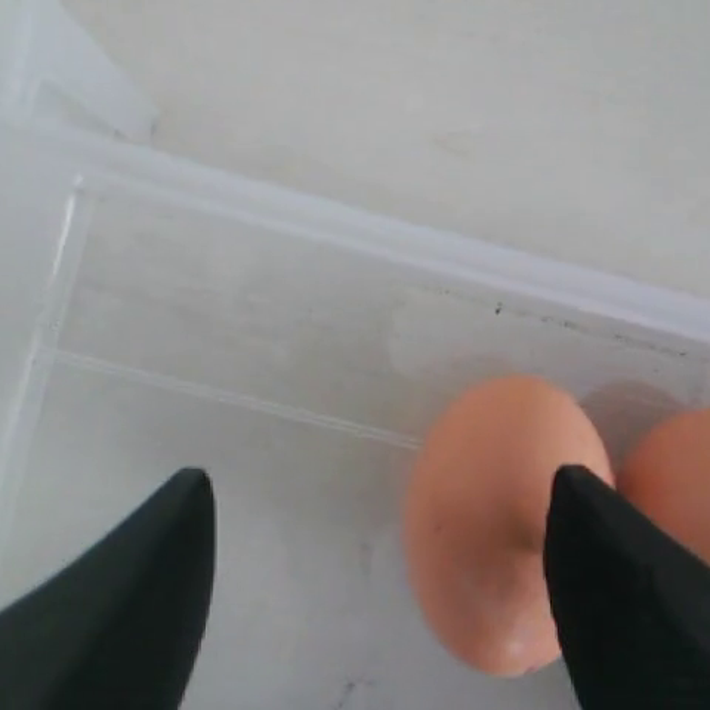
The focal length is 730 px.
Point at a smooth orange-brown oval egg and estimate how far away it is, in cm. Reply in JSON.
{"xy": [494, 451], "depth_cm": 13.8}
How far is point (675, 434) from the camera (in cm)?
15.3
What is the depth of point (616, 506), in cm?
10.0
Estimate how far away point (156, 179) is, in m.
0.181
